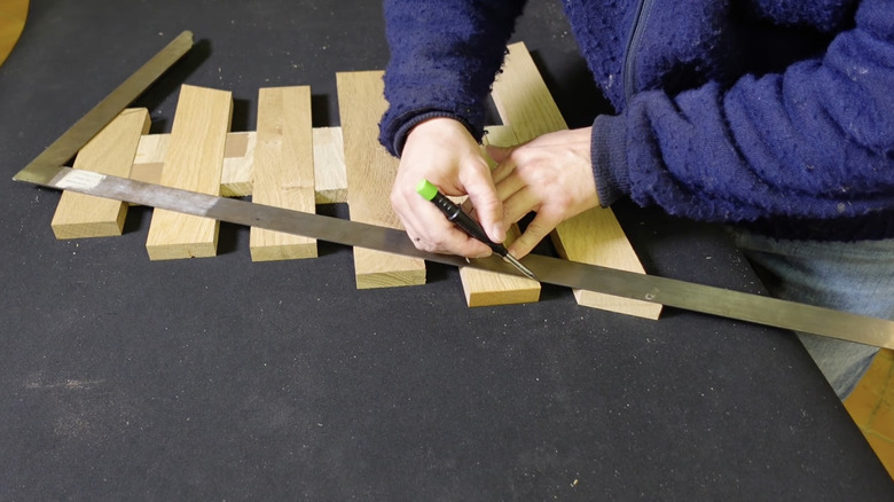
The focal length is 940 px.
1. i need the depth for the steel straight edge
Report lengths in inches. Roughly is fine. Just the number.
34
